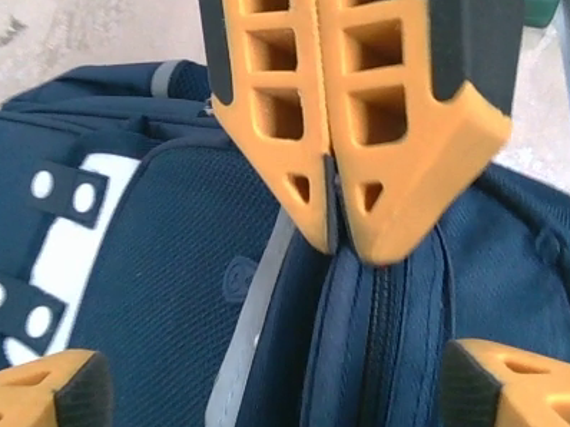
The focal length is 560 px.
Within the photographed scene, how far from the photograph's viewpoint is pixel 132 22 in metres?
0.45

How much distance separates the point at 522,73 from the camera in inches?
15.71

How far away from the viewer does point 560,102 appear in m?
0.39

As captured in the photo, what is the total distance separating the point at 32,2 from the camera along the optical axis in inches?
18.32

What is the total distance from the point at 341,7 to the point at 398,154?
2.5 cm

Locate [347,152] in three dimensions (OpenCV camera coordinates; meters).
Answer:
(0.010, -0.010, 0.092)

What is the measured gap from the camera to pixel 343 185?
0.10 metres

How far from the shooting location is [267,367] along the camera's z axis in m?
0.12

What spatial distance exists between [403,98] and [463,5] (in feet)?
0.06

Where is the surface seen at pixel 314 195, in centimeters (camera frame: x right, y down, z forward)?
(0.5, -0.3, 9.7)

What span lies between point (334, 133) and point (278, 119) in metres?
0.01

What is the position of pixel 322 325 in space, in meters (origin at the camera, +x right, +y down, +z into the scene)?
(0.007, 0.021, 0.106)

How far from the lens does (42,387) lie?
0.08 meters

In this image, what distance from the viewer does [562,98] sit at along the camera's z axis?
1.271 ft

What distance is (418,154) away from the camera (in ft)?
0.30

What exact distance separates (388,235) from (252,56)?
0.04 metres

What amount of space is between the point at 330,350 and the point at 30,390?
0.05 meters
